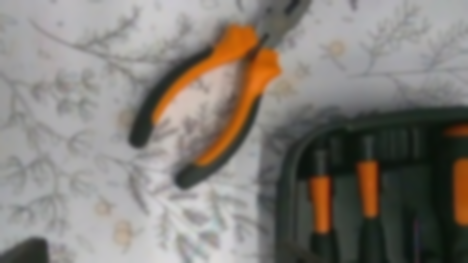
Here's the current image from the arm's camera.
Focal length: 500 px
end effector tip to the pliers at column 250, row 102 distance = 152 millimeters
